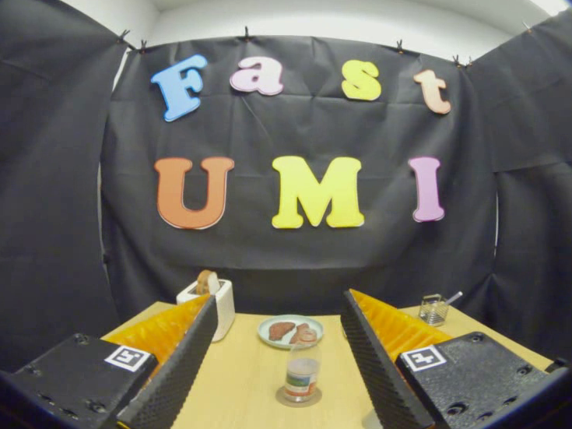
> Find the depth of point (321, 26). (Unit: inches) Digits only.
41.8
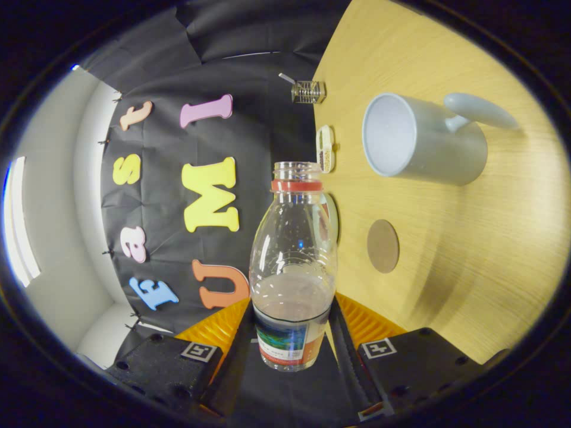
> Find the depth of point (223, 352). (Unit: inches) Digits only.
2.6
